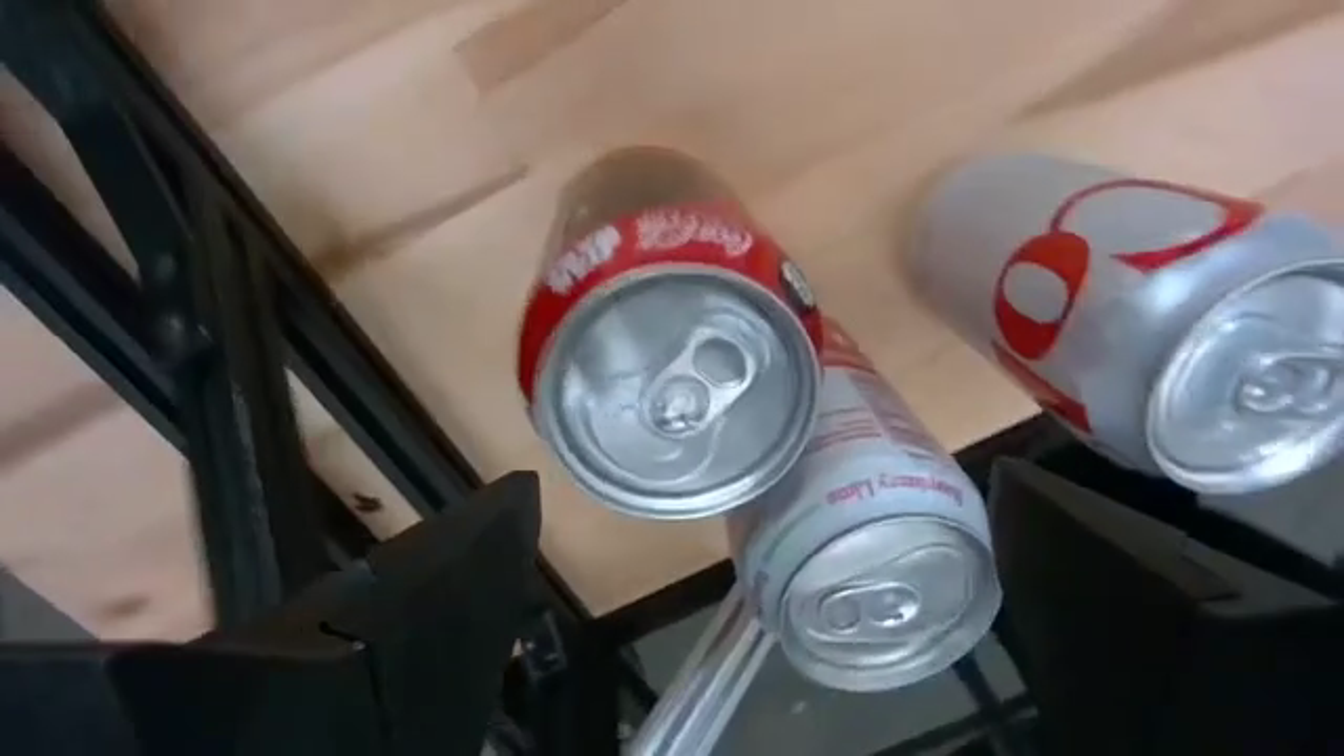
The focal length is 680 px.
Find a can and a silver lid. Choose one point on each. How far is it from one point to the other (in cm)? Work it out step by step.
Can: pixel (668, 334), depth ≈ 12.0 cm
Silver lid: pixel (893, 595), depth ≈ 15.9 cm
Difference in the image plane ≈ 7.8 cm
Depth difference = 15.9 − 12.0 = 3.9 cm
Total distance = √(difference in the image plane² + depth difference²) = √(7.8² + 3.9²) = 8.7 cm
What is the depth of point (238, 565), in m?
0.150
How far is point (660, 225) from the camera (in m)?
0.122
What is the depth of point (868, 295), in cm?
25.4
